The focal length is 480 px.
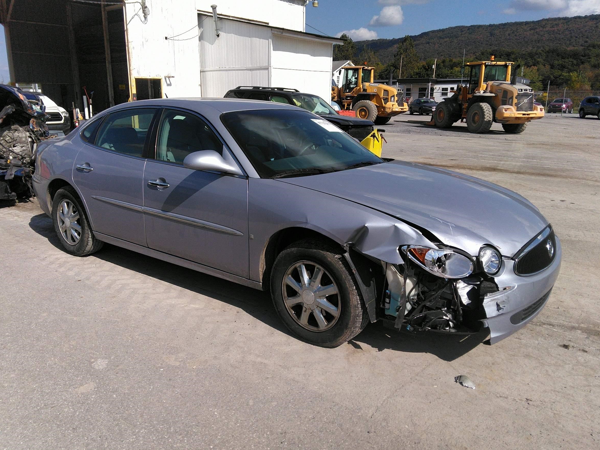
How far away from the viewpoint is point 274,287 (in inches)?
136

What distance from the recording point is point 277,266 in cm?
341

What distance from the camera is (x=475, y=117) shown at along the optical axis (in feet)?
72.9

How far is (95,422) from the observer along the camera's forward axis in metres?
2.59

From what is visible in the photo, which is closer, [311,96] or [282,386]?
[282,386]

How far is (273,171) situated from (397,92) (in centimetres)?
2433

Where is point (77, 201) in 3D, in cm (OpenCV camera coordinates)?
(-226, -24, 486)

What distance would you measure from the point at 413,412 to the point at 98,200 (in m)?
3.42

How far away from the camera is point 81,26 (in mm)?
24876

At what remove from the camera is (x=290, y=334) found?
3.55 metres

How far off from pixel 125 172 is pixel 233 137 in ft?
3.91

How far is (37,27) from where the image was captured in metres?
24.2

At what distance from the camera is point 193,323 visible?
12.2ft

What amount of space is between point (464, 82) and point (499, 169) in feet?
53.7

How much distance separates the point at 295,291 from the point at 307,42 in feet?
62.2

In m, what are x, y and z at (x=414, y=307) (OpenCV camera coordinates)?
(0.70, 0.51, 2.96)

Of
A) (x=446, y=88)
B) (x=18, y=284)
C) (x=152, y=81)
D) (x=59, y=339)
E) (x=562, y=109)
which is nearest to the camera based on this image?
(x=59, y=339)

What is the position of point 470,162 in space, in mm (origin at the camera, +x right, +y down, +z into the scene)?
(4472, -1642, 12642)

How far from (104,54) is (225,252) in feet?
79.4

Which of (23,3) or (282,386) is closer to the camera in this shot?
(282,386)

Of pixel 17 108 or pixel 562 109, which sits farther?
pixel 562 109

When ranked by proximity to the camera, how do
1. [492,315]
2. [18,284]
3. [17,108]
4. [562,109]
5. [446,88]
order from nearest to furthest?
[492,315]
[18,284]
[17,108]
[562,109]
[446,88]

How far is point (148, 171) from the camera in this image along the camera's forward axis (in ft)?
13.5
